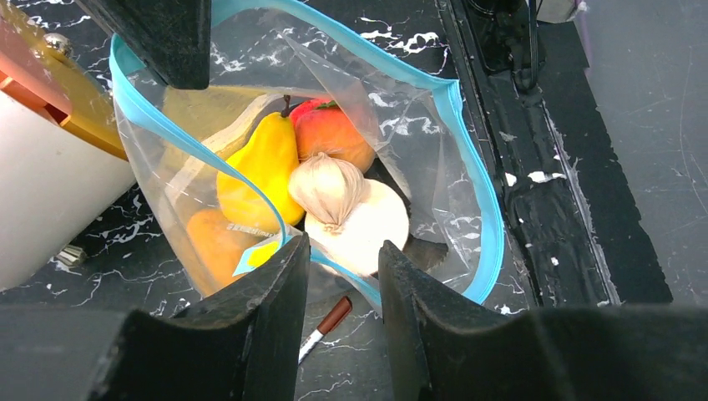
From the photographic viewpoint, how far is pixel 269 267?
4.41 inches

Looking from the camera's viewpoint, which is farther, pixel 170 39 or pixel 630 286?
pixel 630 286

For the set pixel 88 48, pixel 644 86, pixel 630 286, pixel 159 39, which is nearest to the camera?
pixel 159 39

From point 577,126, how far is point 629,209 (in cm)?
10.0

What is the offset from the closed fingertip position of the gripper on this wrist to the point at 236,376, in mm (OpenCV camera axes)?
(-17, 10, -89)

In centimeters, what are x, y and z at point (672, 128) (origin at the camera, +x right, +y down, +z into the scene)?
(34.4, -8.0, 37.8)

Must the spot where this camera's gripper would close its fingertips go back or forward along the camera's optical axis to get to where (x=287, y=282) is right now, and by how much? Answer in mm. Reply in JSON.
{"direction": "back", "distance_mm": 46}

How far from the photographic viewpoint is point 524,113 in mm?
398

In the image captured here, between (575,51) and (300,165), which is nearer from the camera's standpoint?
(300,165)

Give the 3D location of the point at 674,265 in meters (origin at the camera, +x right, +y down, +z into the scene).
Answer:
(0.316, 0.059, 0.345)

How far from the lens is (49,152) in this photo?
250 mm

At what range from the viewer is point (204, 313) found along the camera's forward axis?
7.6 cm

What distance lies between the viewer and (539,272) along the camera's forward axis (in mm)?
357

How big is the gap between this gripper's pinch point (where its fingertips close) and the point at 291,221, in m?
0.115

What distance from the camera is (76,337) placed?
0.032 metres

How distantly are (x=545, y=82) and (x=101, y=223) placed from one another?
1.745ft

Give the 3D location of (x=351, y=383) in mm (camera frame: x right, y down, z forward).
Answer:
(3, 173, 347)

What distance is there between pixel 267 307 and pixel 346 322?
0.295 metres

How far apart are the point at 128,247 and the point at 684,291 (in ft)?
1.872

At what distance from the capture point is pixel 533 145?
38.8 cm

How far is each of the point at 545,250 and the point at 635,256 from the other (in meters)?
0.084

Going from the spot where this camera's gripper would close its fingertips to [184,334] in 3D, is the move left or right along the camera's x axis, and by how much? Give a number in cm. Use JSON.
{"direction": "left", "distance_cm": 1.7}

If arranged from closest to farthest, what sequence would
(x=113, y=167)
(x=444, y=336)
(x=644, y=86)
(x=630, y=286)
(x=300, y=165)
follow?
(x=444, y=336)
(x=300, y=165)
(x=113, y=167)
(x=630, y=286)
(x=644, y=86)

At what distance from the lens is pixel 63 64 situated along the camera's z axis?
31.3 cm

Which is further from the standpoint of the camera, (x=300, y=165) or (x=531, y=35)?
(x=531, y=35)

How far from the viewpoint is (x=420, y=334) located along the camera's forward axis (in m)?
0.069

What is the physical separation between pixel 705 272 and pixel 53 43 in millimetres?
628
